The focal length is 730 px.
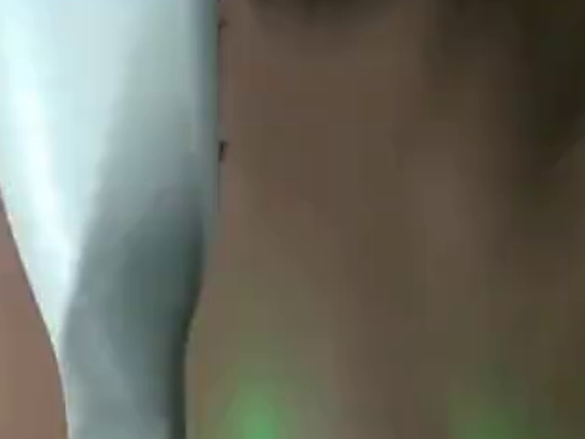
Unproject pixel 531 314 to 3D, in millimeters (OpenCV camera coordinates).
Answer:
(96, 39, 313)

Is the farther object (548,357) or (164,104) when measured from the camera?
(548,357)

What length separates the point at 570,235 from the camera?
28.0cm

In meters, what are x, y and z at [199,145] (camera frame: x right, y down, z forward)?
(-0.017, -0.013, 0.133)

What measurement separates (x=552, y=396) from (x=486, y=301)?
0.086 metres

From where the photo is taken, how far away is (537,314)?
313 mm

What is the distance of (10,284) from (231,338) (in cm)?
9.7

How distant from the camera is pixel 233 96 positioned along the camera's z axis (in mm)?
228

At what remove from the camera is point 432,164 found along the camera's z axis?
25.2cm

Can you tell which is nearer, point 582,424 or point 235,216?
point 235,216

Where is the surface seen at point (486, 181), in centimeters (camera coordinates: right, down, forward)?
(6.4, -1.2, 25.9)

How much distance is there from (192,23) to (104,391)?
0.068m

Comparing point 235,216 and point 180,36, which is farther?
point 235,216

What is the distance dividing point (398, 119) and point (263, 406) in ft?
0.573

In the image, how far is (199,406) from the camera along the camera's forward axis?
13.81 inches

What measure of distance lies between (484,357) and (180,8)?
25.3 centimetres

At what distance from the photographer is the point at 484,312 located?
1.017 feet

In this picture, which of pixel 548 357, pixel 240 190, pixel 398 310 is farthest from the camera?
pixel 548 357

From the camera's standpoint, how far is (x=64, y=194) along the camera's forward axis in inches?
4.86

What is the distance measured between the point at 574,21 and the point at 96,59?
15.2 centimetres

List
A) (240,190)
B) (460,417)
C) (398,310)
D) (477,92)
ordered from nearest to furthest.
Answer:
(477,92) < (240,190) < (398,310) < (460,417)

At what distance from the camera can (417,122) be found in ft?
0.787

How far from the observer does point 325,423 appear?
1.205 ft
